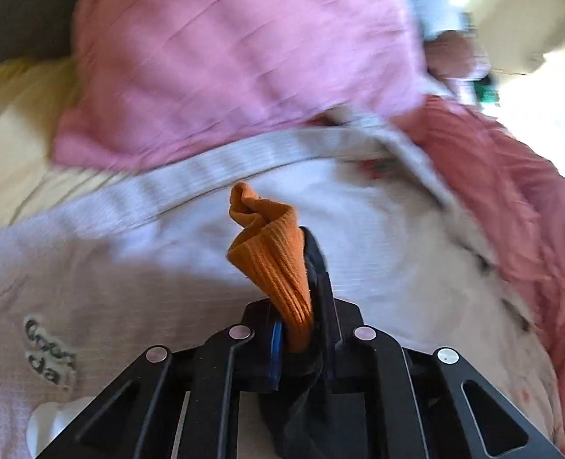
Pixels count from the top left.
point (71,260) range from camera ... 4.5 inches
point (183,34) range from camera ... 6.1 inches
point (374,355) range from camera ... 2.5 inches
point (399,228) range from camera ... 12.2 inches
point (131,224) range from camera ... 6.1 inches
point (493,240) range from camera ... 16.5 inches
